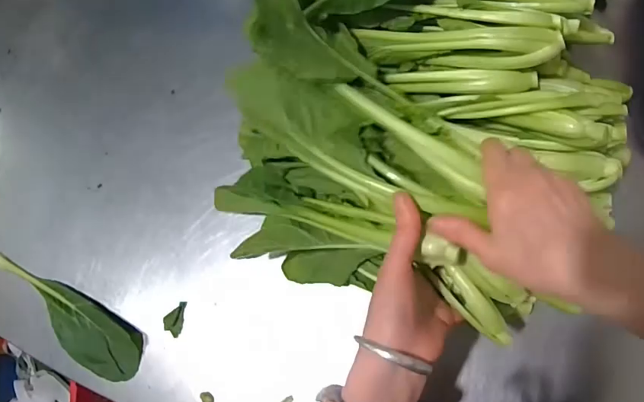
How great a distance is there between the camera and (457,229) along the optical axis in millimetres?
310

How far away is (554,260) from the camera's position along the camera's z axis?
0.252m

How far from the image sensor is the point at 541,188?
0.274 m

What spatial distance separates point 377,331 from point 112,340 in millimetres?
374

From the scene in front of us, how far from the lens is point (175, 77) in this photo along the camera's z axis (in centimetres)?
59.6

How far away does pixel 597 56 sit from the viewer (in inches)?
19.44

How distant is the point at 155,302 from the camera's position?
0.519 meters

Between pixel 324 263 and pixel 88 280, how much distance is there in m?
0.325

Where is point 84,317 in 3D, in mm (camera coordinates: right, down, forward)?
(-312, 145, 534)

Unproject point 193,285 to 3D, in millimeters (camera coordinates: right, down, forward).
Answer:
(-148, 94, 514)

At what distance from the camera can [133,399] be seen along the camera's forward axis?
50.3 cm

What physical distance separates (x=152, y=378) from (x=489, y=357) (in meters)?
0.381

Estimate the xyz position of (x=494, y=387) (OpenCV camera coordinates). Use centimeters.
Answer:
(16.8, 19.0, 42.1)

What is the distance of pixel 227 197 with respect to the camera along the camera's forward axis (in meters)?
0.482

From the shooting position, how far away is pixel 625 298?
0.732 ft
